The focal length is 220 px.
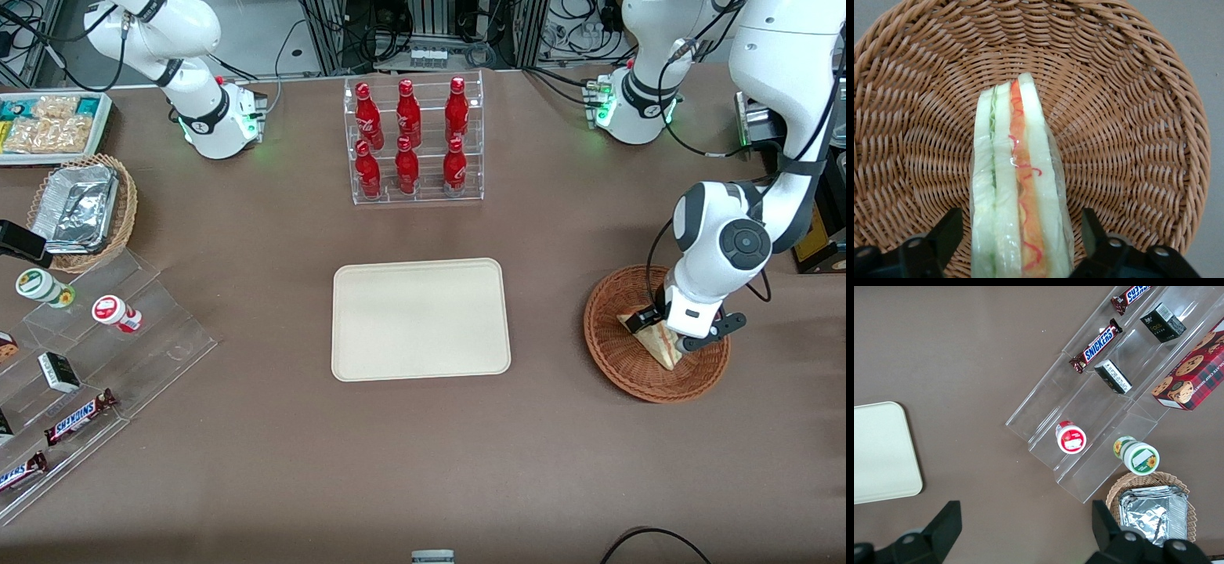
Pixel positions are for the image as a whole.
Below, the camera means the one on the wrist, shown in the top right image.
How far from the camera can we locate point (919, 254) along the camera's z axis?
99 mm

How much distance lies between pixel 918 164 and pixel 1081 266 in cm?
18.5

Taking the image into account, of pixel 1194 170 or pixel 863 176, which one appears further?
pixel 863 176

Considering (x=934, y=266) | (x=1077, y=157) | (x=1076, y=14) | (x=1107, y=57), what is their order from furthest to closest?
1. (x=1077, y=157)
2. (x=1107, y=57)
3. (x=1076, y=14)
4. (x=934, y=266)

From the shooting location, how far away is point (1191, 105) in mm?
158

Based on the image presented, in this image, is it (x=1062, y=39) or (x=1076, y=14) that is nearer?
(x=1076, y=14)

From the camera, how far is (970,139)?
208 millimetres

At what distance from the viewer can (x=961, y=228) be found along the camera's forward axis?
0.149 meters

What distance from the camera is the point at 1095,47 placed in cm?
17.7

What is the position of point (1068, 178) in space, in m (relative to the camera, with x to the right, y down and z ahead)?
(0.027, 0.034, 0.211)

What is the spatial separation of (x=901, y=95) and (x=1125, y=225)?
0.759 ft

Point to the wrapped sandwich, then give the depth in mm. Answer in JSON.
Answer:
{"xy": [1019, 192], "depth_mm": 125}

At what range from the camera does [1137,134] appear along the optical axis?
0.199 meters

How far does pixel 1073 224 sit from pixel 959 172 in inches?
4.78

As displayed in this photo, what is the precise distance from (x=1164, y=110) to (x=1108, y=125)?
0.046 m

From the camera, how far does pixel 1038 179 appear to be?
5.06 inches

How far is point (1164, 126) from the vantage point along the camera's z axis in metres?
0.176

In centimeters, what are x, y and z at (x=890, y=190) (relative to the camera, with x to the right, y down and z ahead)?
(-13.8, 4.4, 20.5)
